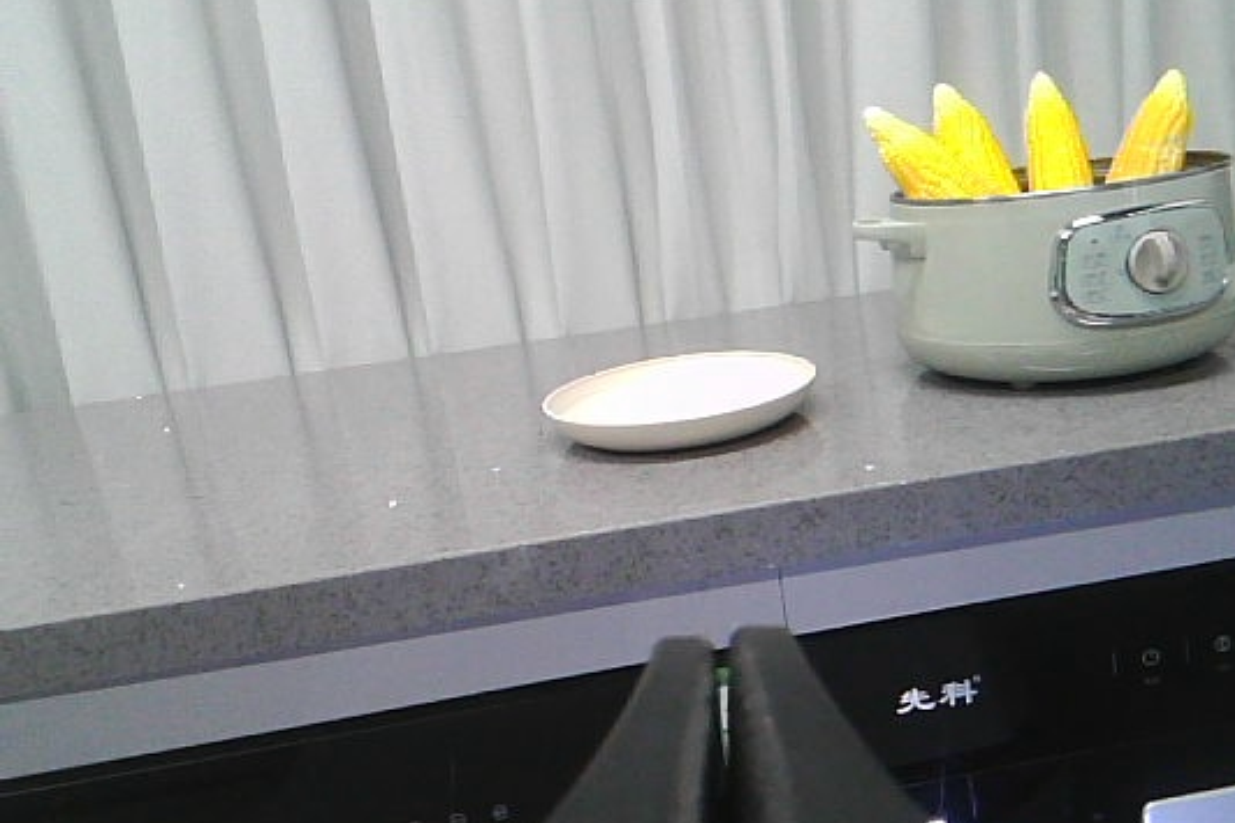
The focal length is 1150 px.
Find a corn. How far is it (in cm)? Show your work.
Pixel: (1155, 137)
Endpoints: (1132, 121), (1185, 144)
Apparent span = √((1185 - 1132)² + (144 - 121)²) = 58 px
True span ≈ 4.2 cm
Distance = focal length · true span / apparent span = 1150 · 4.2 / 58 = 83.3 cm
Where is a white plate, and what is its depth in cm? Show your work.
Pixel: (636, 399)
Endpoints: (551, 417), (810, 385)
Apparent span = √((810 - 551)² + (417 - 385)²) = 261 px
True span ≈ 18.7 cm
Distance = focal length · true span / apparent span = 1150 · 18.7 / 261 = 82.4 cm
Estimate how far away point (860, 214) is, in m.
1.264
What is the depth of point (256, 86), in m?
1.174
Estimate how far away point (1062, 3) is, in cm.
124.7
